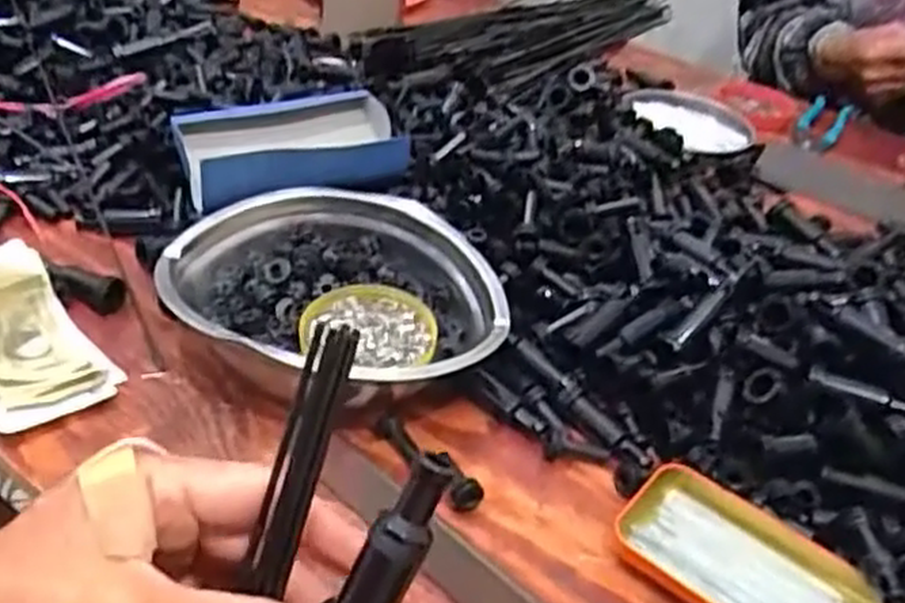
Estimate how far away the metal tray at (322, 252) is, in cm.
56.8
